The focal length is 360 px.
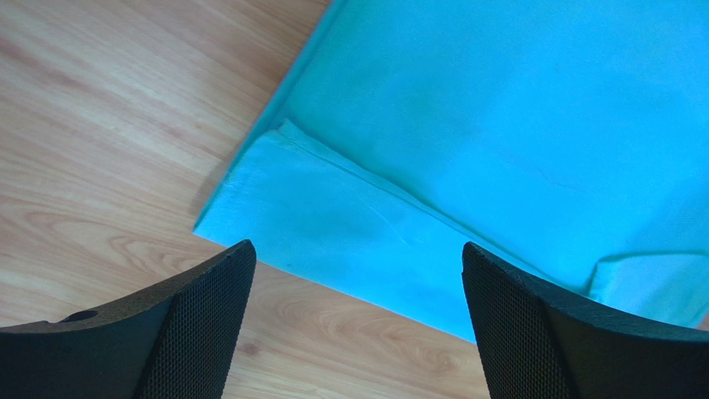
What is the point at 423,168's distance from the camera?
0.865ft

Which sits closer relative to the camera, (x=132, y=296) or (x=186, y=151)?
(x=132, y=296)

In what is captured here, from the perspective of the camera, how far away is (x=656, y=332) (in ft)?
0.20

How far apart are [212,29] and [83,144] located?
0.10 metres

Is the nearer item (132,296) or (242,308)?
(132,296)

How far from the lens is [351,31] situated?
0.21 metres

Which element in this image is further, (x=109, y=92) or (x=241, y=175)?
(x=241, y=175)

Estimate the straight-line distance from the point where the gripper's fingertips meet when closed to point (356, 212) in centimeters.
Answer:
11.5

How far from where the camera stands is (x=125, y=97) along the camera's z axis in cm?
19.4

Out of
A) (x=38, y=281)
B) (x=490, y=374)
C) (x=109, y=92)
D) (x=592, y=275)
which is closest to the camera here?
(x=490, y=374)

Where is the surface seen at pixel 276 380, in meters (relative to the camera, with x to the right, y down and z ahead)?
(-0.073, 0.156, 0.313)

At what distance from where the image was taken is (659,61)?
0.28 metres

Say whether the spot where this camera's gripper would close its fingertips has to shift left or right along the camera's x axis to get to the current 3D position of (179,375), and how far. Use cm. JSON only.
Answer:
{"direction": "left", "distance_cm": 4.3}

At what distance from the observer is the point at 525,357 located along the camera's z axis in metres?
0.09

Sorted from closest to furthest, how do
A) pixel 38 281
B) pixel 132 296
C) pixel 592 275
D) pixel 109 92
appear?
1. pixel 132 296
2. pixel 109 92
3. pixel 38 281
4. pixel 592 275

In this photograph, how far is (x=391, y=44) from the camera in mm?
220

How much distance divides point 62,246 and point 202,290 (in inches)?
7.18

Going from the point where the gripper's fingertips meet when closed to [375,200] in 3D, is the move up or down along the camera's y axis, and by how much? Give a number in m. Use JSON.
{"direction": "up", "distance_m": 0.021}

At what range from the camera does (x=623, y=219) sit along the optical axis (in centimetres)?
34.7

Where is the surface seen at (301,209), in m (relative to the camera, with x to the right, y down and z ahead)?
(-0.040, 0.005, 0.251)

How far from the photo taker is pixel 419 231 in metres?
0.29

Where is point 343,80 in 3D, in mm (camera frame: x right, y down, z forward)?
(-10, -76, 222)

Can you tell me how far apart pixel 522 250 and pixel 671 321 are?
0.29m

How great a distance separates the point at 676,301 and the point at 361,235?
1.419ft

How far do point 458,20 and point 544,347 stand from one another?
20.7 cm

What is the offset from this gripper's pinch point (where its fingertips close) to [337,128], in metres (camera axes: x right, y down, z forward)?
(-0.013, -0.067, 0.084)

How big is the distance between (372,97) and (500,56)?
0.307 ft
